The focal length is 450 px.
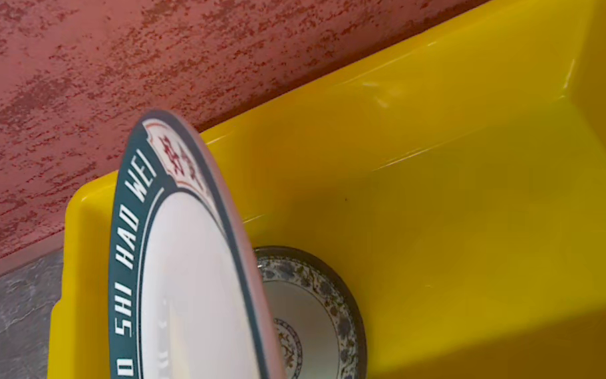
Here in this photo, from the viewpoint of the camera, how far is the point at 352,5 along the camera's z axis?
35.1 cm

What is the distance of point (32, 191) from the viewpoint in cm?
41.3

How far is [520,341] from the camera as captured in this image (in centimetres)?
26.4

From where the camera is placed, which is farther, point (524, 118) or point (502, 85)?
point (524, 118)

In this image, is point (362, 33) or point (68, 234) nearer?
point (68, 234)

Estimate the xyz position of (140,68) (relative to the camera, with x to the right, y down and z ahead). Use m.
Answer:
(-0.123, -0.084, 0.343)

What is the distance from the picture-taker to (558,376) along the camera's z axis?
249 millimetres

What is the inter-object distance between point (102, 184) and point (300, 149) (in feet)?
0.45

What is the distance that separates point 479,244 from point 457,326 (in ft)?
0.18

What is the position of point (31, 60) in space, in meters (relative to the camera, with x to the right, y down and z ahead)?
(-0.190, -0.083, 0.316)

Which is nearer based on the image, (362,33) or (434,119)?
(434,119)

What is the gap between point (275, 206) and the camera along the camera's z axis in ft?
1.16

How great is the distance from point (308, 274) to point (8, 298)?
0.32 m

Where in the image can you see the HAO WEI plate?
(202, 346)

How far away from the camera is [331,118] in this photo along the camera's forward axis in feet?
0.97

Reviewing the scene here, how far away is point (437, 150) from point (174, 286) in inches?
9.06

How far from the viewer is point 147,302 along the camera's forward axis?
0.19 metres

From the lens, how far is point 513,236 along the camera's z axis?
0.29 meters
